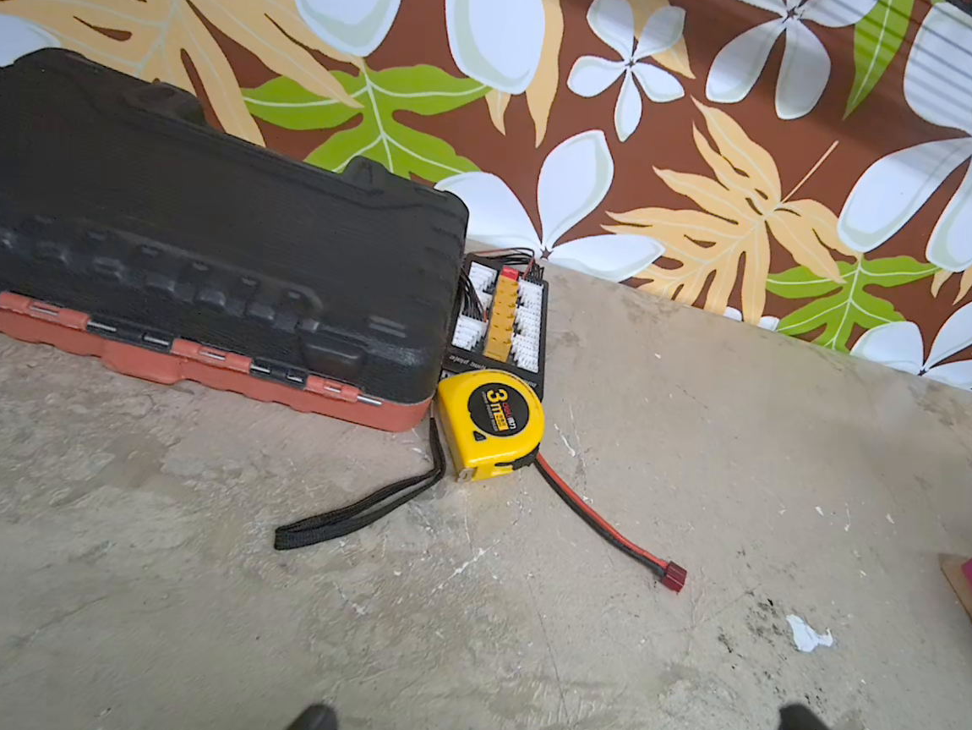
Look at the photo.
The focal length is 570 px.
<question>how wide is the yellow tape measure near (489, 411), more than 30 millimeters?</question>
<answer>yes</answer>
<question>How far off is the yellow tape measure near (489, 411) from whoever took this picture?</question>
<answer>31.3 centimeters from the camera.</answer>
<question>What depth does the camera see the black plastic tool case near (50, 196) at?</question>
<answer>Roughly 25.4 centimeters from the viewpoint.</answer>
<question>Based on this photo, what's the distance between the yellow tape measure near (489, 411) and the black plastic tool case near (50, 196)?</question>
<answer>Somewhere around 21.8 centimeters.</answer>
